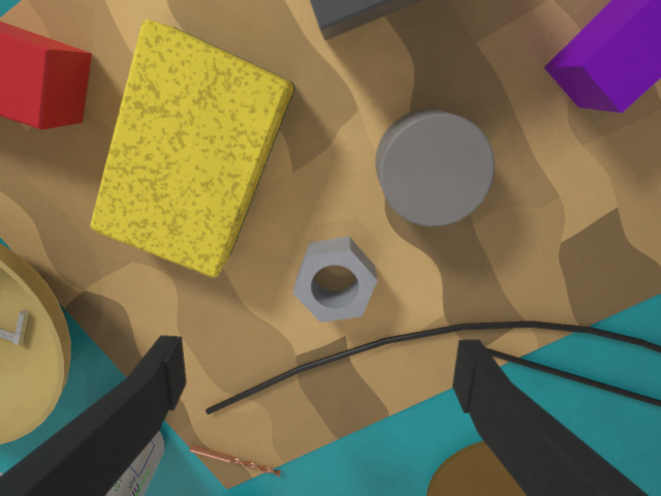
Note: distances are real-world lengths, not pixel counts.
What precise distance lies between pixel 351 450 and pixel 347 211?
0.538ft

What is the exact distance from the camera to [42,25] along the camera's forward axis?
210mm

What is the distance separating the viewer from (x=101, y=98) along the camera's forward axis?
0.725 ft

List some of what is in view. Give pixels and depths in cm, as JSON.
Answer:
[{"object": "cylinder", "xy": [434, 166], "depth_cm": 19.7}, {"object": "nut", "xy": [339, 300], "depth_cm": 24.5}, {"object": "block", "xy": [611, 57], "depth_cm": 17.7}, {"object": "sponge", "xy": [188, 149], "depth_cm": 19.8}]

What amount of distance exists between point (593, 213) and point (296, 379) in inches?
7.54

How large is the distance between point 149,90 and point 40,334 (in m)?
0.17

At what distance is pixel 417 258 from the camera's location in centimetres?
24.7

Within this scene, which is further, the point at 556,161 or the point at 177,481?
the point at 177,481

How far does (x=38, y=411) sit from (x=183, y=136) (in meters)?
0.18

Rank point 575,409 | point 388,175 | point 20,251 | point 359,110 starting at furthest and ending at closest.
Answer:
1. point 575,409
2. point 20,251
3. point 359,110
4. point 388,175

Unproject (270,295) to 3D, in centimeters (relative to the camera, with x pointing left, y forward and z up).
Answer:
(3.5, 25.7, -2.7)

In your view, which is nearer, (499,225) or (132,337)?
(499,225)

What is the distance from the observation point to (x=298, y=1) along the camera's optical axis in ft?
0.67

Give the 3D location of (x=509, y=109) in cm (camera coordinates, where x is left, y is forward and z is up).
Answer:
(-8.7, 21.9, 6.7)

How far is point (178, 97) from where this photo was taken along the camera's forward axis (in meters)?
0.19

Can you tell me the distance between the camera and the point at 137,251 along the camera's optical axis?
0.25 metres

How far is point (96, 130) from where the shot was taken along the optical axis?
227 millimetres

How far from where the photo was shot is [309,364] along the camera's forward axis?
27.0 cm
